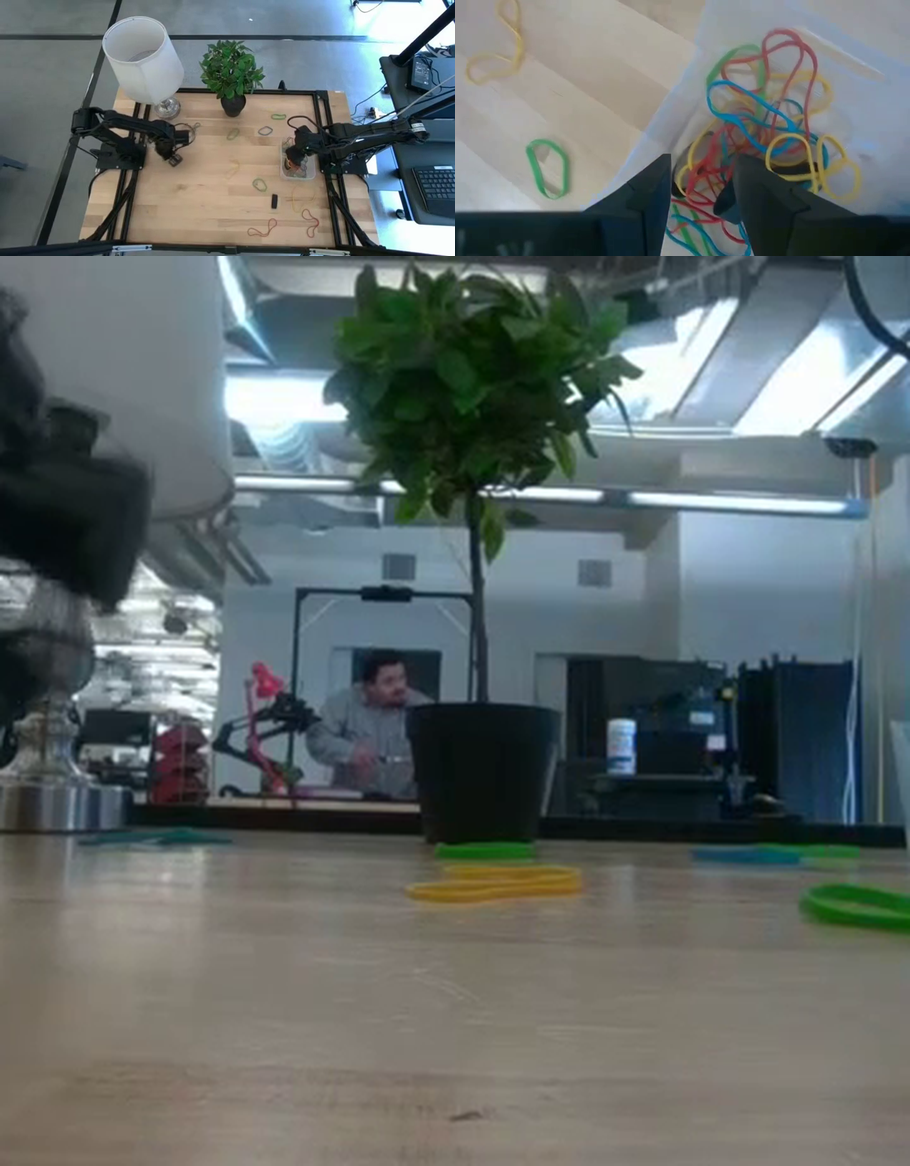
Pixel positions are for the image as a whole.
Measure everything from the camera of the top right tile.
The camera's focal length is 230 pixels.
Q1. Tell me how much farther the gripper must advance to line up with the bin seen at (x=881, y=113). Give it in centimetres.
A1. Around 6.6 centimetres to go.

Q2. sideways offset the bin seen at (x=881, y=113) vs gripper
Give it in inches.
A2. Something like 5.3 inches to the right.

